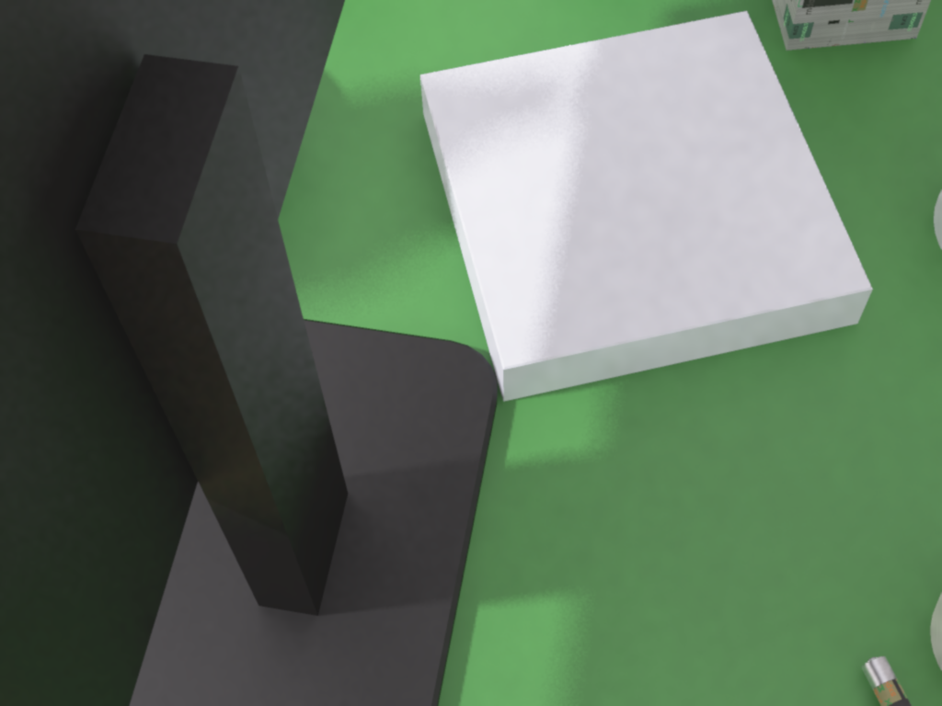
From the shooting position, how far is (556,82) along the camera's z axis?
0.661m

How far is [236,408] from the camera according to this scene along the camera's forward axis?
39.2 cm

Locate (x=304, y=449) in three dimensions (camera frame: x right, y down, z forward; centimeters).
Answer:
(-5.9, 3.4, 48.4)

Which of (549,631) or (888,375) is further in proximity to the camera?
(888,375)

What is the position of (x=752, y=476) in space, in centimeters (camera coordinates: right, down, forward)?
(12.2, 5.4, 59.0)

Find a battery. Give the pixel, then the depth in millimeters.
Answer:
(884, 682), 534 millimeters

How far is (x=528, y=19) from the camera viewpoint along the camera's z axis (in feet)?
2.370

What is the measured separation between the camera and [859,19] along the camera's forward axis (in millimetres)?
692

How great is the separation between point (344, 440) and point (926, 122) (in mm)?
335

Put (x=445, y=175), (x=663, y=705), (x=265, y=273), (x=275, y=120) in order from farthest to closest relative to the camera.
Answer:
1. (x=445, y=175)
2. (x=663, y=705)
3. (x=275, y=120)
4. (x=265, y=273)

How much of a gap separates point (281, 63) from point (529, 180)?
18.2cm

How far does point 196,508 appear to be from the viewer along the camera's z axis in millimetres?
578

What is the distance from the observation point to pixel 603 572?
0.570 meters

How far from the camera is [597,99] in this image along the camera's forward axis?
65.5 cm

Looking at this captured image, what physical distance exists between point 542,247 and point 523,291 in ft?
0.082

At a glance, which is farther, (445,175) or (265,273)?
(445,175)

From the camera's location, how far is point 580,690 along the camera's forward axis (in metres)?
0.545

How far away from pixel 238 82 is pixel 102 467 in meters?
0.109
